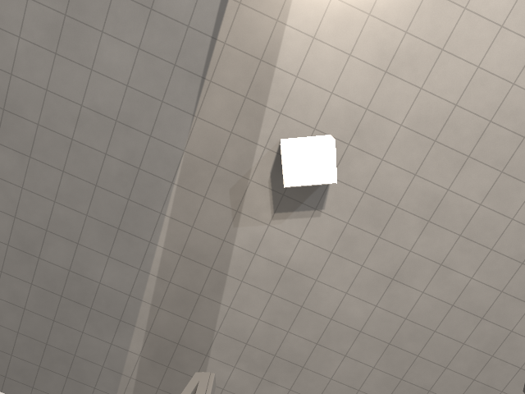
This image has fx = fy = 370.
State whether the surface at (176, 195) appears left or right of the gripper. left
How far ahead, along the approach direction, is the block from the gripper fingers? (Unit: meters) 0.248 meters
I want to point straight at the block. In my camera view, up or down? up
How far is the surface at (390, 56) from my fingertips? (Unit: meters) 0.315 meters
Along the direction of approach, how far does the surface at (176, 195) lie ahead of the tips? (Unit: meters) 0.290 meters
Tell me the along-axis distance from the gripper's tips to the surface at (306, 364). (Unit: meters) 0.285 meters
